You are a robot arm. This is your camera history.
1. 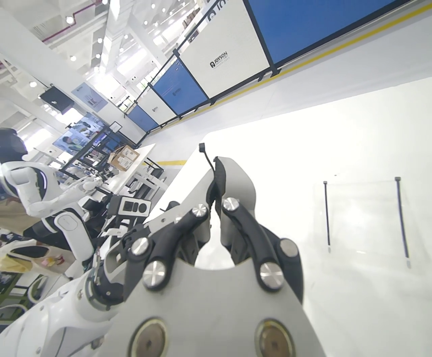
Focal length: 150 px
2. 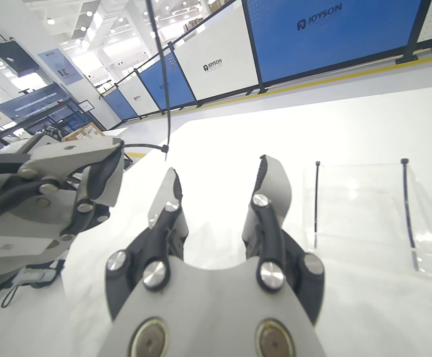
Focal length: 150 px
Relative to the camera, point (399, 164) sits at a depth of 197 millimetres.
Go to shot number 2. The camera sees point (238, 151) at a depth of 359 millimetres.
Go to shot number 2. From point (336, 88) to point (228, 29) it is 1430 millimetres.
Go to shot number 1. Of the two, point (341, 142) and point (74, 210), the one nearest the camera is point (341, 142).
